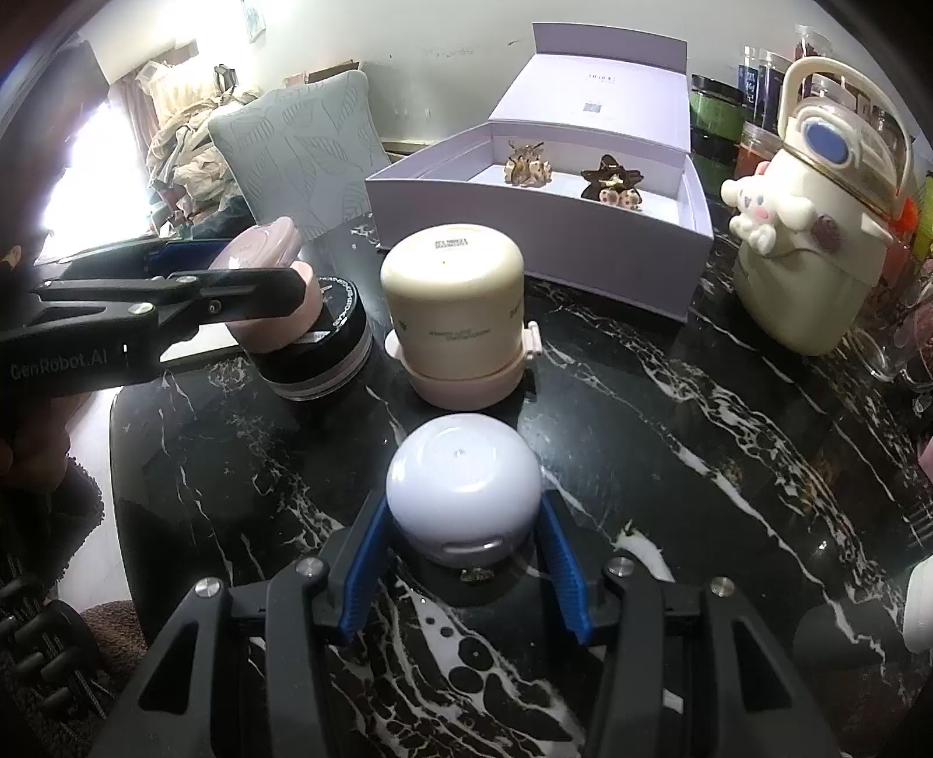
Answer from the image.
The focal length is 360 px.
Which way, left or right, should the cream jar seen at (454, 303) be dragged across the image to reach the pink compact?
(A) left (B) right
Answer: (A) left
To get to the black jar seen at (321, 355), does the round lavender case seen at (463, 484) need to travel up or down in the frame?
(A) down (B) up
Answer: (B) up
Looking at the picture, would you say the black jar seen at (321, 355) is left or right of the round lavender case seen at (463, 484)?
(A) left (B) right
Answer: (A) left
